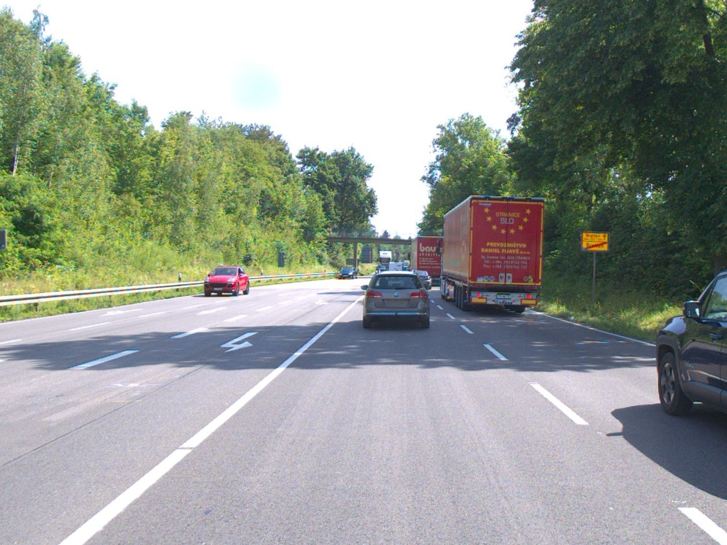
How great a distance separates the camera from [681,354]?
884cm

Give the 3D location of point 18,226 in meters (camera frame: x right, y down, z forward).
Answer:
(-16.85, -2.17, 41.87)

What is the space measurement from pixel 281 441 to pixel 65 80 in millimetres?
60915

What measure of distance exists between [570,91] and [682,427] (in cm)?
1695

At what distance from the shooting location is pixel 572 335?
20.0m

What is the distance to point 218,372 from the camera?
41.8ft

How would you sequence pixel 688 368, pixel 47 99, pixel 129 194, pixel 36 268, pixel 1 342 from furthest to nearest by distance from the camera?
pixel 129 194
pixel 47 99
pixel 36 268
pixel 1 342
pixel 688 368

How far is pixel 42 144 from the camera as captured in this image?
50683 mm

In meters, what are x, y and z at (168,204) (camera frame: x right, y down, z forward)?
(-15.40, -5.14, 67.05)

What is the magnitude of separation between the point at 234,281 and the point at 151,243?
1630 centimetres

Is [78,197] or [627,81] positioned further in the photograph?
[78,197]

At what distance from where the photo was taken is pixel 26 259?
4116 centimetres

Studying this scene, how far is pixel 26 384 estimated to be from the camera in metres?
11.9

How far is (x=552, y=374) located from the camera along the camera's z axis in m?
12.4

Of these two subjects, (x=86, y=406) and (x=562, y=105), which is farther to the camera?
(x=562, y=105)

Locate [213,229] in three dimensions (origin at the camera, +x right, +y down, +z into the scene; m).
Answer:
(-14.01, -3.91, 79.35)

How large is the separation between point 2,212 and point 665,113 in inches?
1233

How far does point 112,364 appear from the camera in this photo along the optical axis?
14332mm

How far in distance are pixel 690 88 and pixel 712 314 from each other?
1500 cm

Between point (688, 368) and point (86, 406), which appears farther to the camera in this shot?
point (86, 406)

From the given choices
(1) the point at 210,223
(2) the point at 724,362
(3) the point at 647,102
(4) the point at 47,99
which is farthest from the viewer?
(1) the point at 210,223

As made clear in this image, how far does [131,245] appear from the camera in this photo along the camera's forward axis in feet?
194

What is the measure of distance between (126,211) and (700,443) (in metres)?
56.6
